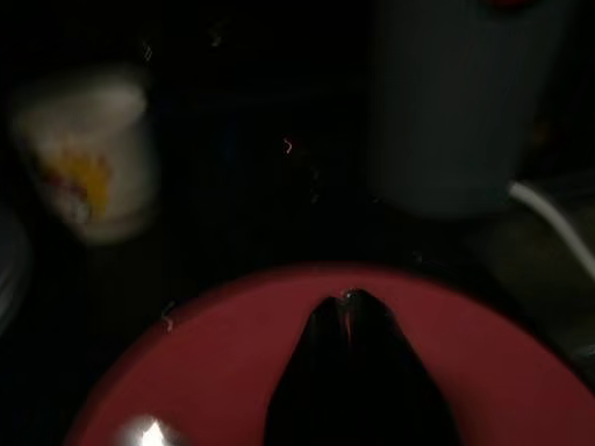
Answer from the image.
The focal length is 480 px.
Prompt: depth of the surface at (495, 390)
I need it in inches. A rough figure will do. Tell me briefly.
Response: 8 inches.

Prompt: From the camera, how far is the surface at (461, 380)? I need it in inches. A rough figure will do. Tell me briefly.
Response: I'd estimate 8 inches.

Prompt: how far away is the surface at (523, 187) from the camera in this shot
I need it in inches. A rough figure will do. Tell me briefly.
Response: Somewhere near 15 inches.

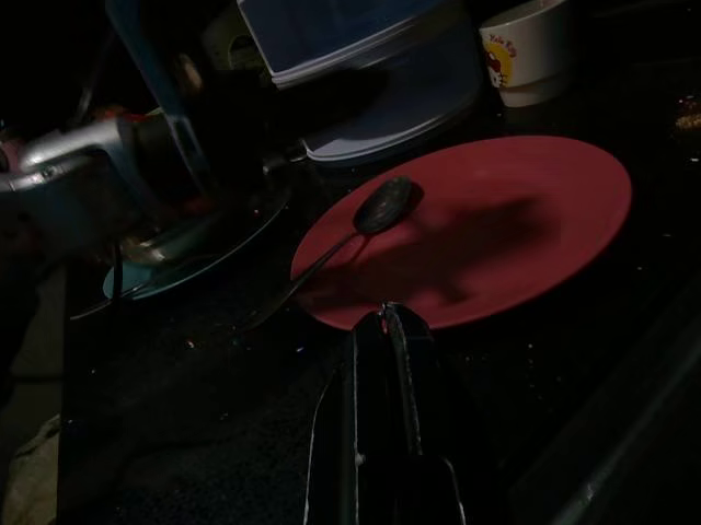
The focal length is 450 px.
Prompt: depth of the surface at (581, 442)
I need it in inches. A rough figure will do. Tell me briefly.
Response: 7 inches.

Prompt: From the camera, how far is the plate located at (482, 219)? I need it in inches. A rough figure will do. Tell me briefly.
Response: I'd estimate 12 inches.

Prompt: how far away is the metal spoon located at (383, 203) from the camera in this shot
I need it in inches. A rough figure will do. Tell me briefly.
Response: Somewhere near 14 inches.

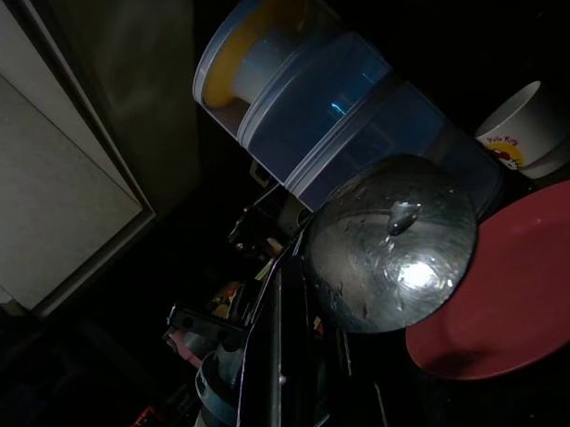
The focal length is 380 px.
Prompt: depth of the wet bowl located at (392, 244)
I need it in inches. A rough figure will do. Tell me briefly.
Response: 3 inches.

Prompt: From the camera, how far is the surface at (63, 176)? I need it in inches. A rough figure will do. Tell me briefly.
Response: I'd estimate 38 inches.

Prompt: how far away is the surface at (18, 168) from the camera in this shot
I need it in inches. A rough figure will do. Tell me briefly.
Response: Somewhere near 35 inches.

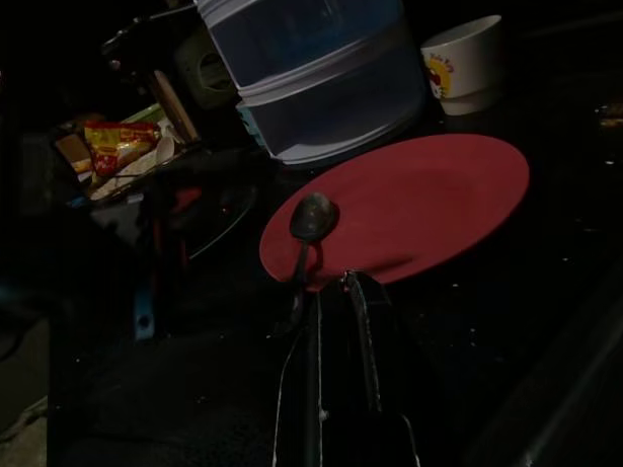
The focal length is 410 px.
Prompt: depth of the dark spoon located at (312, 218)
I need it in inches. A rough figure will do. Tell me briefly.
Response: 14 inches.

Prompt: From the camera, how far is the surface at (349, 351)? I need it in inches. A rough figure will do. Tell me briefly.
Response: I'd estimate 3 inches.

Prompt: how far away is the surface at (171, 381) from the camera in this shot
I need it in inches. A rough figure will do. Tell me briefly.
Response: Somewhere near 12 inches.

